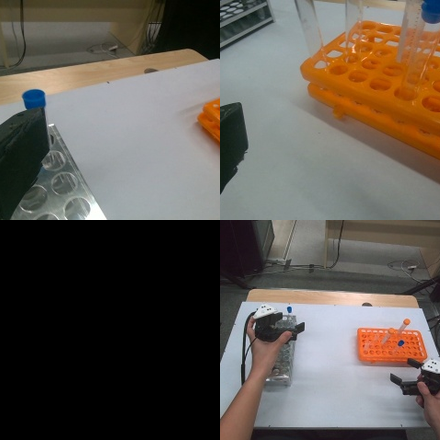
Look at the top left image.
Give me the direct distance from the blue-capped tube seen at 35,101 to the surface at 48,50.
(1) 69.8 inches (2) 33.4 inches (3) 305.2 inches (4) 146.0 inches

1

How far from the surface at 156,51 is the surface at 219,83?
(1) 44.8 inches (2) 83.3 inches

1

Find the depth of the surface at 72,206.
(1) 10.1 inches (2) 5.8 inches

2

